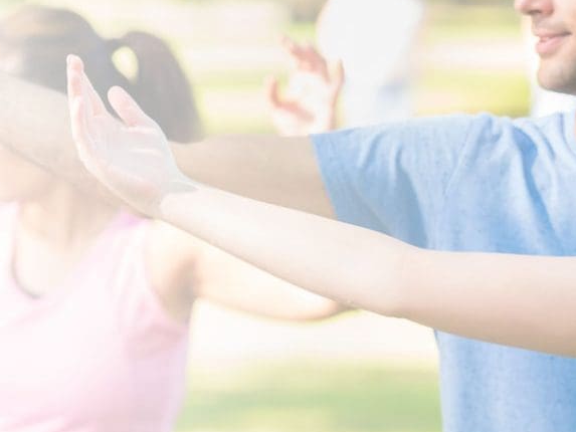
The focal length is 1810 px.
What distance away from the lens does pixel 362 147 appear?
2.78m

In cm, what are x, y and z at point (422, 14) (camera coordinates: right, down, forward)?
(72, -108, 973)

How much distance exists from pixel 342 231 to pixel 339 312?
0.94m

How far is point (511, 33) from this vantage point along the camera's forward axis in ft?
96.1

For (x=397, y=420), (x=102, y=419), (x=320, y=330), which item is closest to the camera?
(x=102, y=419)

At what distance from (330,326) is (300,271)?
7255 millimetres

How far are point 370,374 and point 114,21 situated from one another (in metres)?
16.8

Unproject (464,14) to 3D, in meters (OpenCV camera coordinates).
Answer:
(3.21, -3.67, 32.87)

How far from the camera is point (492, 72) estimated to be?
2184 cm

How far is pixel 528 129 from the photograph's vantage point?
2876mm

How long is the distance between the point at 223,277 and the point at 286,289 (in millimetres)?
114

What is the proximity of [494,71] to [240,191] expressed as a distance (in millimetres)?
19587

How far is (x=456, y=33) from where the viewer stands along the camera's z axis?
29468 mm

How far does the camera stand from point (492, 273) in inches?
87.3

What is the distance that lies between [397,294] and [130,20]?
916 inches

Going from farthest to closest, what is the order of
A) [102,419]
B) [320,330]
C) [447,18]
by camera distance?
[447,18], [320,330], [102,419]

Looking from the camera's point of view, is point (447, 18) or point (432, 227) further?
point (447, 18)

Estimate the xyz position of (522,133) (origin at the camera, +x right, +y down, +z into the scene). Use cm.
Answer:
(37, -13, 286)

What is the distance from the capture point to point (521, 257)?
2246 mm

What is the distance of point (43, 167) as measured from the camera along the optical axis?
9.04 feet

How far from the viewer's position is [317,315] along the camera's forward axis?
10.3 feet

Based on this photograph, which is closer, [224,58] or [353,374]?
[353,374]
